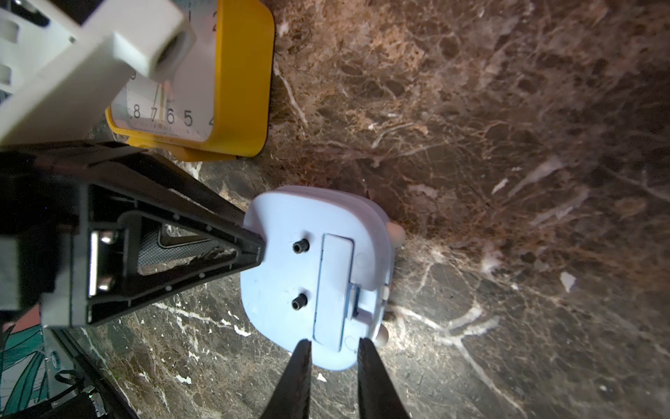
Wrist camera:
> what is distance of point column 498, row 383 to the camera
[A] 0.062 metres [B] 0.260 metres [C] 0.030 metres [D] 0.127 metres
D
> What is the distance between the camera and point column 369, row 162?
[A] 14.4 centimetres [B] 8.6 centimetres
A
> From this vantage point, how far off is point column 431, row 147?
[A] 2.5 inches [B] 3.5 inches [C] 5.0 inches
C
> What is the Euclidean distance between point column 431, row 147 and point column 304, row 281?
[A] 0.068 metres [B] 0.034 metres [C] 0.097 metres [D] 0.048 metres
C
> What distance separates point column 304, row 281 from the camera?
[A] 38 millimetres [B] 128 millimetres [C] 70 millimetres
B
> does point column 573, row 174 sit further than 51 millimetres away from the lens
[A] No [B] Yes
B
